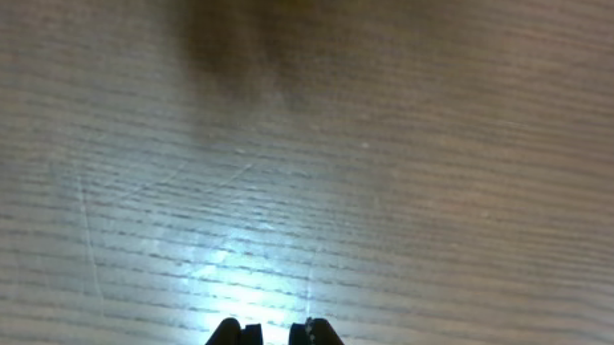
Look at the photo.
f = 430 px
How far is the point at (582, 315) from where the picture was taken? A rough figure will do. Answer: 8 inches
From the camera, how far is the point at (151, 158)? A rough figure will do. Answer: 6 inches
The point at (25, 63) and the point at (582, 206): which one is nearer to the camera? Answer: The point at (25, 63)
Distance of the point at (366, 212) from the lens? A rough figure will do. Answer: 7 inches
What's the camera's distance to the point at (145, 289)? A rough figure will do. Answer: 6 inches
If I'm looking through this camera, how far away is the point at (541, 300)? A rough figure will do. Answer: 8 inches
